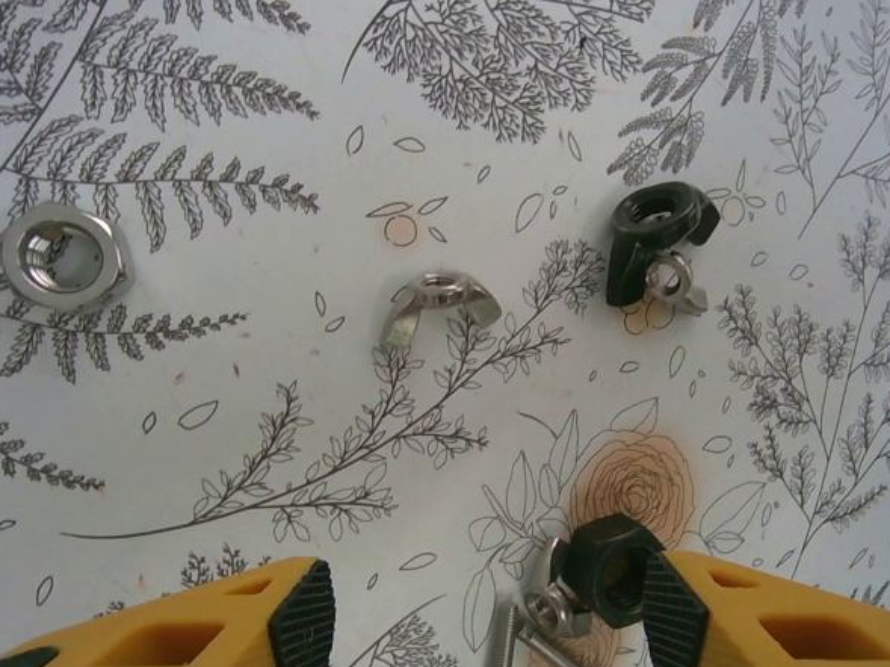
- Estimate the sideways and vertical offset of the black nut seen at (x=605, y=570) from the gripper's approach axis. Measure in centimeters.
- 2.8 centimeters right, 3.4 centimeters down.
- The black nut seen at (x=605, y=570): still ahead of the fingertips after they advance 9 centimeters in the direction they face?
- Nope.
